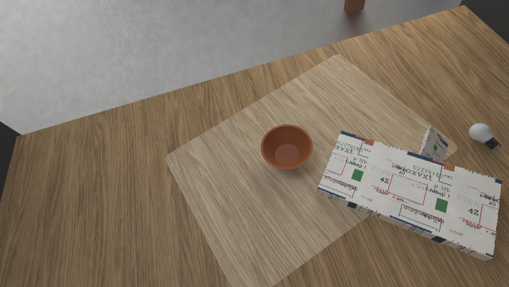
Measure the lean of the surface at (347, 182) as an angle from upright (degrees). about 90°
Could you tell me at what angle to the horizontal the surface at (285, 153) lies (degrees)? about 0°
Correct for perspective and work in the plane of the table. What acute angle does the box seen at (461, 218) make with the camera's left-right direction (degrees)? about 27°
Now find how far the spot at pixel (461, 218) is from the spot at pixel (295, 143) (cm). about 27.7 centimeters
